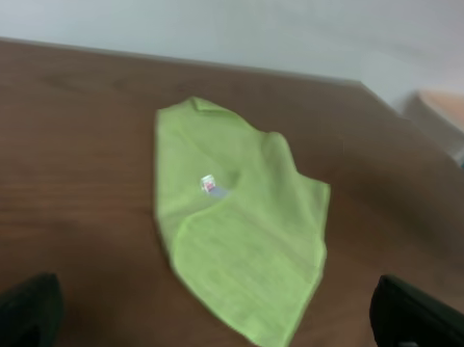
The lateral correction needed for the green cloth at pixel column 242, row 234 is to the right.
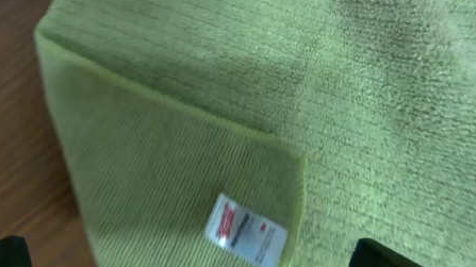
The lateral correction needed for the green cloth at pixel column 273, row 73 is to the right.
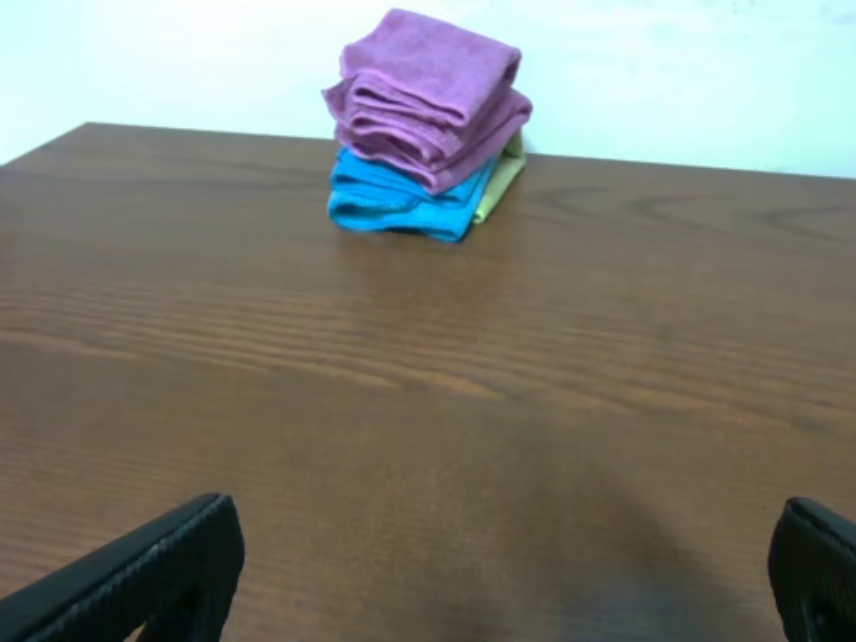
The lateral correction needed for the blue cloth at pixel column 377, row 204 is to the left.
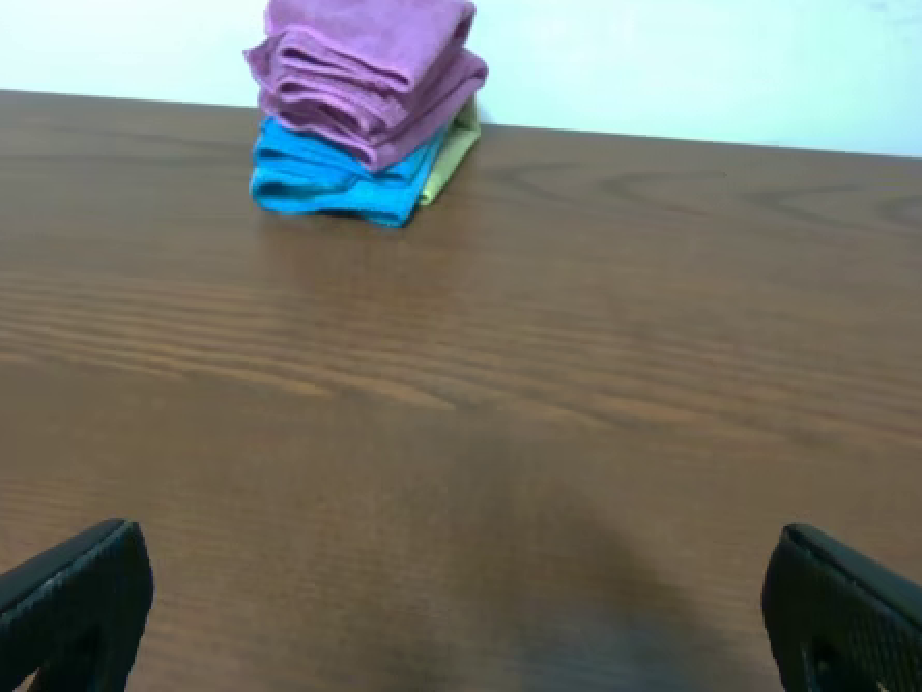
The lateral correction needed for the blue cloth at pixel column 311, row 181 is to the left.
